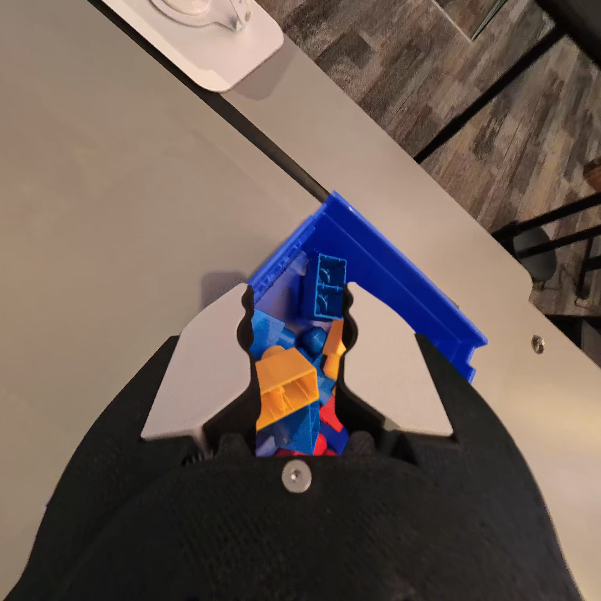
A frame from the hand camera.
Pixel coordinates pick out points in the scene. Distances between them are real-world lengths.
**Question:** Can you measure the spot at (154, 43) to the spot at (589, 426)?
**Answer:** That's roughly 90.8 centimetres.

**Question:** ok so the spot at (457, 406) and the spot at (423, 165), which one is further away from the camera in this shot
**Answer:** Looks like the spot at (423, 165).

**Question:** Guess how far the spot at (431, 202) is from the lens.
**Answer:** I'd say 40.2 centimetres.

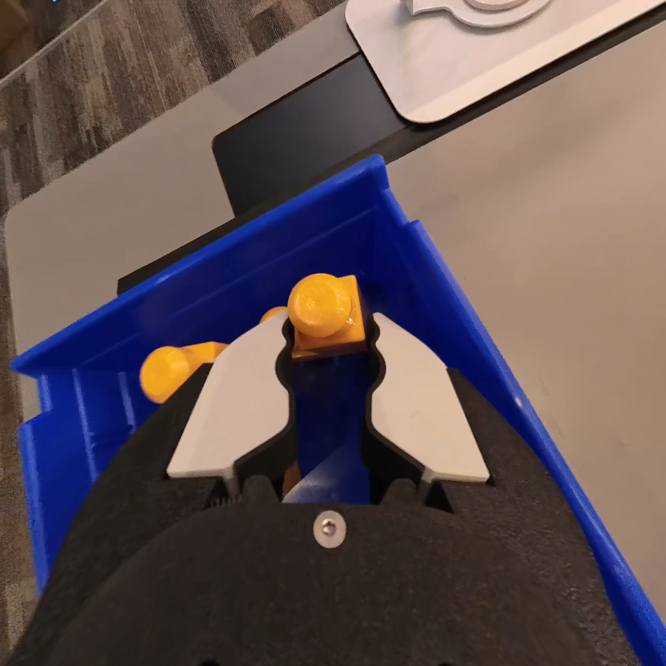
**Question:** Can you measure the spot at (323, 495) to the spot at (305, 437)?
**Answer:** That's roughly 4.1 centimetres.

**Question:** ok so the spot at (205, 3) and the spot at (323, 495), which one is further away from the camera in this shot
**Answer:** Looks like the spot at (205, 3).

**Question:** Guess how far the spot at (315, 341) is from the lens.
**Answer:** I'd say 13.3 centimetres.

